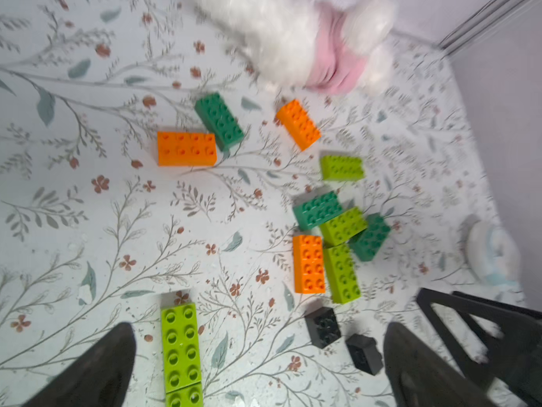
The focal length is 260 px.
Wrist camera up/down from the gripper's centerline toward the long lime-green studded plastic strip at (180,345): down
the long lime-green studded plastic strip at (180,345) z-depth: 239mm
lateral correction for the long lime-green studded plastic strip at (180,345): left
